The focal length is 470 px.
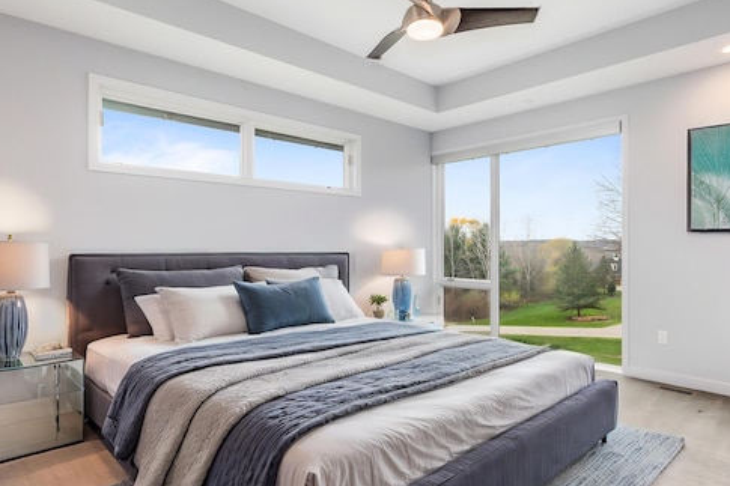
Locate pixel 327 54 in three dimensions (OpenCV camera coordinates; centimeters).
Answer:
(-29, -153, 392)

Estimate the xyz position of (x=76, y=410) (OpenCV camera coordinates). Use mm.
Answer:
(-1712, 1005, 2963)

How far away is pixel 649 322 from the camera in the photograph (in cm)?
372

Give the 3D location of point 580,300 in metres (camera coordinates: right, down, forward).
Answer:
(2.16, 0.57, 4.48)

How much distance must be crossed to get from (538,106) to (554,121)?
9.1 inches

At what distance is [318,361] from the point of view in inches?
91.8

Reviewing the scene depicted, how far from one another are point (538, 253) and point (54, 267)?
4100mm

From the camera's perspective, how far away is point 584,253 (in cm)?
438

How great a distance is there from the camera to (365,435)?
155 cm

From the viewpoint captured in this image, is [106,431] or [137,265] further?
[137,265]

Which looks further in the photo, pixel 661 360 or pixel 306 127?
pixel 306 127

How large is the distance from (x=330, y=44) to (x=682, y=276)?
135 inches

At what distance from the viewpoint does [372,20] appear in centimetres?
351

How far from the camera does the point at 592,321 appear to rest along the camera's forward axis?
14.5 ft

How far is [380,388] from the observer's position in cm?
190

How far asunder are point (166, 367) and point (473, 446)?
144cm

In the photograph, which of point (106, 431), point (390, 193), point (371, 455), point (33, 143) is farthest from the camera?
point (390, 193)

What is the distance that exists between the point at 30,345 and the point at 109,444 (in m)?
0.99

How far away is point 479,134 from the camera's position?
16.6 ft

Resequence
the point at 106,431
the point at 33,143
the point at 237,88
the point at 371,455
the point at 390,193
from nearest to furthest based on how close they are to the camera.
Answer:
the point at 371,455, the point at 106,431, the point at 33,143, the point at 237,88, the point at 390,193

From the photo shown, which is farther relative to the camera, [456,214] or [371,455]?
[456,214]

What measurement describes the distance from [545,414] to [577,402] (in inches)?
10.5

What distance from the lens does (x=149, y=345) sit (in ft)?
9.38
